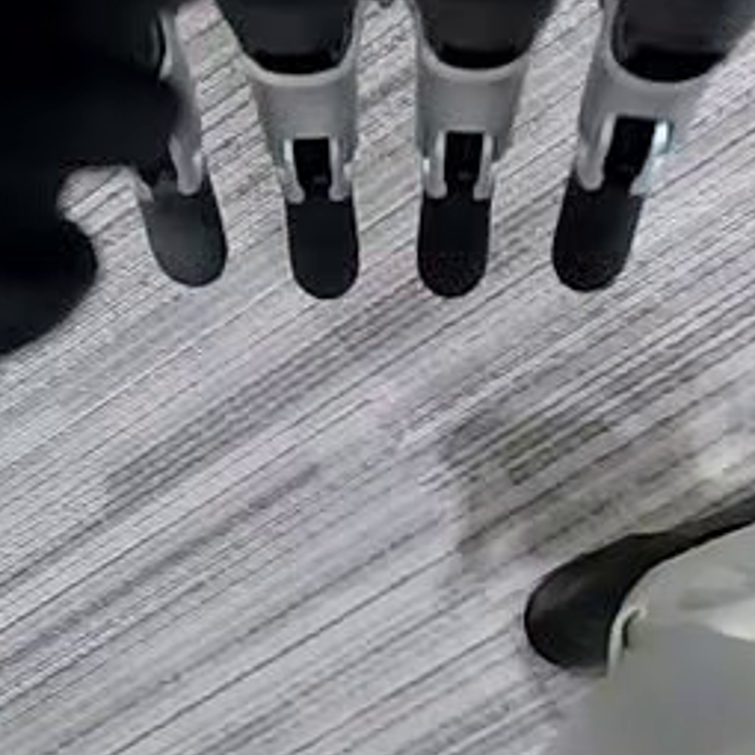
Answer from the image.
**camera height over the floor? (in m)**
It's 0.560 m up.

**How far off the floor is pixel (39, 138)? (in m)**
It's 0.504 m up.

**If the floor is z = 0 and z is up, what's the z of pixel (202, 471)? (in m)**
Its height is 0.000 m.

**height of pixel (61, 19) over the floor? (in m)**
Its height is 0.506 m.

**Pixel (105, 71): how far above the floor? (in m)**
Its height is 0.503 m.

